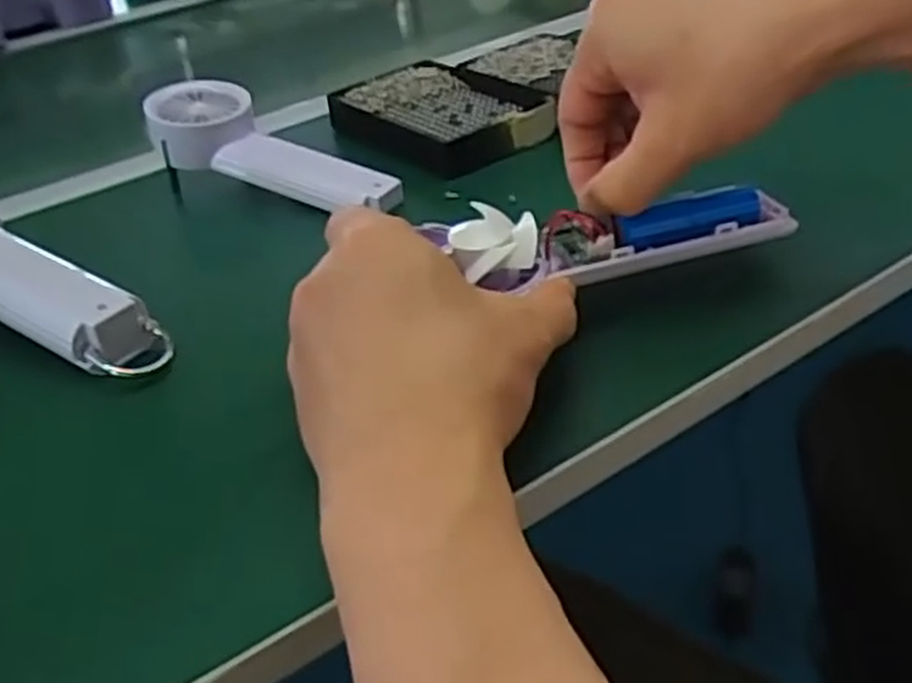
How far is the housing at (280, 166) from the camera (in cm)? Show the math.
Opposite edges: (142, 110), (401, 182)
Real span ≈ 15.9 cm
Span in pixels = √((401 - 142)² + (182 - 110)²) = 269 px
Focal length ≈ 900 px
Depth = focal length × real span / span in pixels = 900 × 15.9 / 269 = 53.2 cm
